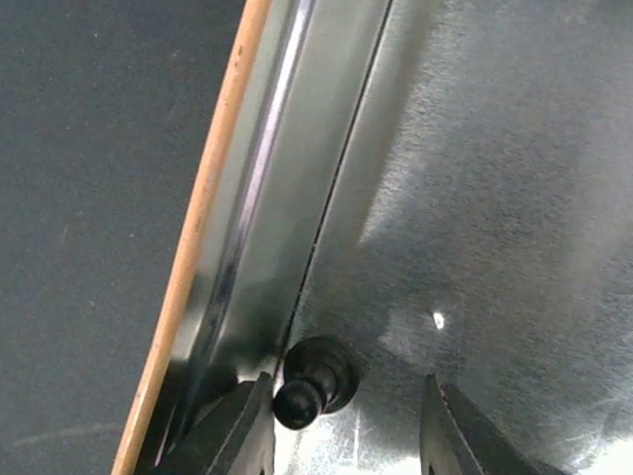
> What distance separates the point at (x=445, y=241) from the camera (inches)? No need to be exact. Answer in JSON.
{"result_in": 4}
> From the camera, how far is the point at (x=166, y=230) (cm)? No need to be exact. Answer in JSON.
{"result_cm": 13}
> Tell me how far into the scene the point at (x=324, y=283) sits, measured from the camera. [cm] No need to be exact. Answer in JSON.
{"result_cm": 11}
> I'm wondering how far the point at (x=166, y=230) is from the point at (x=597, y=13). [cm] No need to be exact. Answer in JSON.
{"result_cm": 10}
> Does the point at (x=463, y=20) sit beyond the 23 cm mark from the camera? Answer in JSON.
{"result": false}
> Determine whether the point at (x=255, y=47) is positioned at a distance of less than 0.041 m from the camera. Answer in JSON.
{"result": false}
